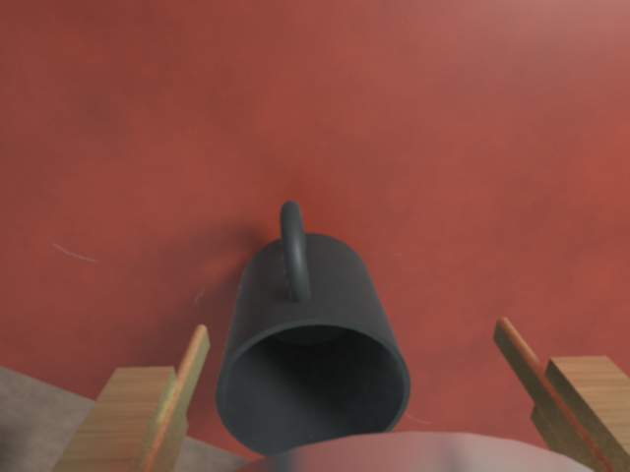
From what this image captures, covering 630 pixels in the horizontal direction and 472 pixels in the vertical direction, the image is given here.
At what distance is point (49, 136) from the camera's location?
0.200m

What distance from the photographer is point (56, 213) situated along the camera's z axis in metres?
0.218

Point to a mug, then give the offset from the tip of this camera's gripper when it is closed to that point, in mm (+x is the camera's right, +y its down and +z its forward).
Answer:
[312, 361], offset (-13, 57, 139)

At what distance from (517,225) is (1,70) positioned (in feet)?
1.014

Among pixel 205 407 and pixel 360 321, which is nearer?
pixel 360 321

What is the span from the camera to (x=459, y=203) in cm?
23.2

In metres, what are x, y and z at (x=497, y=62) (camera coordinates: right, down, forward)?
(0.100, -0.095, 0.200)

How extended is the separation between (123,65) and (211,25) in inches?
1.98

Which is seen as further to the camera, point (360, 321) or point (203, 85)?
point (203, 85)

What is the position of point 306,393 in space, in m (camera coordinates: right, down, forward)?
(-0.005, 0.097, 0.224)

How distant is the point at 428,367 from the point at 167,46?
0.278m

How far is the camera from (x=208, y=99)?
0.198 metres

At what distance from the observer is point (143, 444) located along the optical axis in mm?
70

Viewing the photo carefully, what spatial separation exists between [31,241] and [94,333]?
7.5 cm

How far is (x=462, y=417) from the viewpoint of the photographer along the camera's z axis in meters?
0.313

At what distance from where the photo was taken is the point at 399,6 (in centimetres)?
18.6

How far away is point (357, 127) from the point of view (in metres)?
0.209

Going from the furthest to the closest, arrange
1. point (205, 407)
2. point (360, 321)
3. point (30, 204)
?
1. point (205, 407)
2. point (30, 204)
3. point (360, 321)
